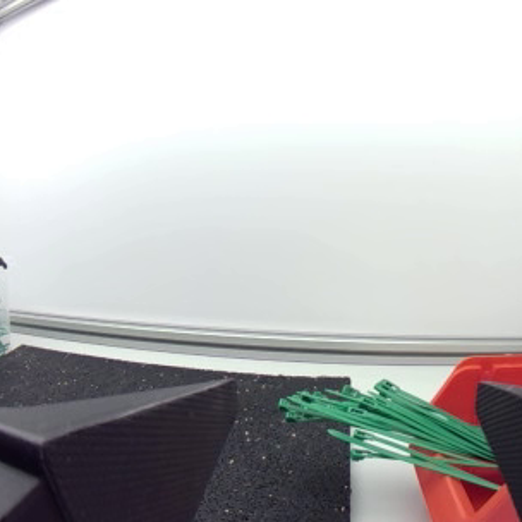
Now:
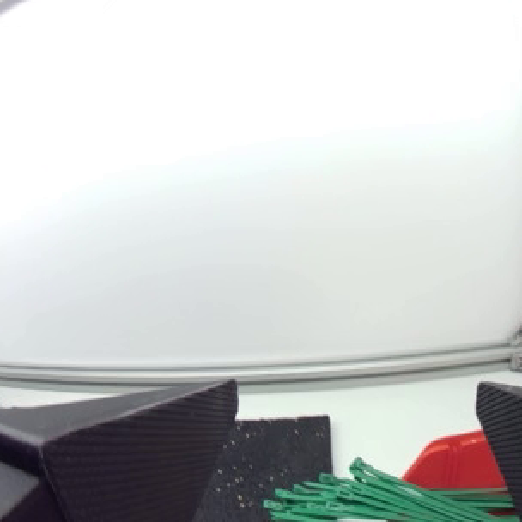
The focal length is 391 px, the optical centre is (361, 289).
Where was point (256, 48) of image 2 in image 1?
[317, 37]
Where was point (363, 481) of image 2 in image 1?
[388, 398]
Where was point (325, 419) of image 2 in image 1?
[346, 380]
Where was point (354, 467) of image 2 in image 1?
[380, 385]
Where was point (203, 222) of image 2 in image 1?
[249, 184]
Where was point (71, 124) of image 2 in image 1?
[137, 82]
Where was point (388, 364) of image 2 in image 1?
[412, 343]
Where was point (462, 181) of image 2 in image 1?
[493, 172]
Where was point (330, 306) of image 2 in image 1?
[360, 280]
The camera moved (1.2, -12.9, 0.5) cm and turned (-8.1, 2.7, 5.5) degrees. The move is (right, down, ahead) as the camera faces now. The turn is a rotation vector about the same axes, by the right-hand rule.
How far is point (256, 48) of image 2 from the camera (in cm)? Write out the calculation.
Match in image 1: (317, 37)
Lens distortion: too large to triangulate
Estimated depth ≈ 46.5 cm
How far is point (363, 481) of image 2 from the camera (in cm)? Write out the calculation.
Match in image 1: (388, 398)
Lens distortion: too large to triangulate
Estimated depth ≈ 32.4 cm
